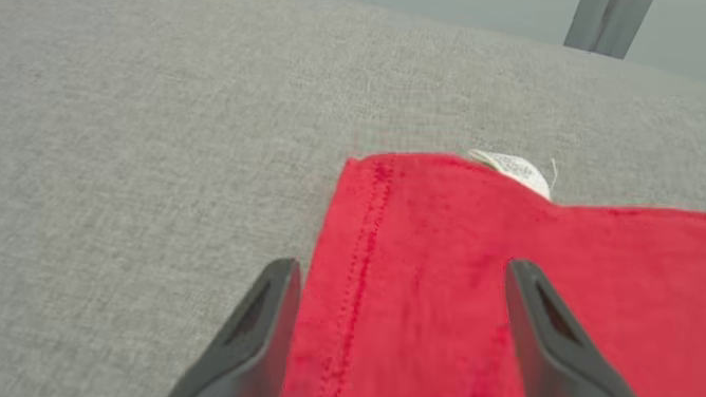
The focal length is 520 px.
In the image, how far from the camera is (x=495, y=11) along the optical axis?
597 millimetres

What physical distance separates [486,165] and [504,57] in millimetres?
115

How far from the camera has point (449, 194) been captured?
18.4 centimetres

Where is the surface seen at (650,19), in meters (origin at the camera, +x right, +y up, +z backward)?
(0.336, 0.203, -0.571)

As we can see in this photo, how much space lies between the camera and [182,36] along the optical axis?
0.27m

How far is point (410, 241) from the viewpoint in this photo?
6.60 inches

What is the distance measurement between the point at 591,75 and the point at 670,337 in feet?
0.59

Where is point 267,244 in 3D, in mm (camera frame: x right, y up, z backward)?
(-27, -15, -168)

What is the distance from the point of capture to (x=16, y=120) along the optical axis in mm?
206

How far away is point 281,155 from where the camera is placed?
20.2 centimetres

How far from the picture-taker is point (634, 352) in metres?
0.15

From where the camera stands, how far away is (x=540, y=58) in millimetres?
295

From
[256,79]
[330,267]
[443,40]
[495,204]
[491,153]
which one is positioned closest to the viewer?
[330,267]

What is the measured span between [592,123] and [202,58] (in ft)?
0.61

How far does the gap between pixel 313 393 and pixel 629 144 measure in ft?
0.61

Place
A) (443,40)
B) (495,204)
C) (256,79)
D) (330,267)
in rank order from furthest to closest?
(443,40) → (256,79) → (495,204) → (330,267)

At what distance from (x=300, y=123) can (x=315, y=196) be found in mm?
45

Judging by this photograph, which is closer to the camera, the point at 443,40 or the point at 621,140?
the point at 621,140

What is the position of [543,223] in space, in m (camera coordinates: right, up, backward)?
(0.070, -0.009, -0.182)

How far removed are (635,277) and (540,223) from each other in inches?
1.44

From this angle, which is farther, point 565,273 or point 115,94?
point 115,94

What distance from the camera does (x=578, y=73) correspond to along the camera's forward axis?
0.28 metres
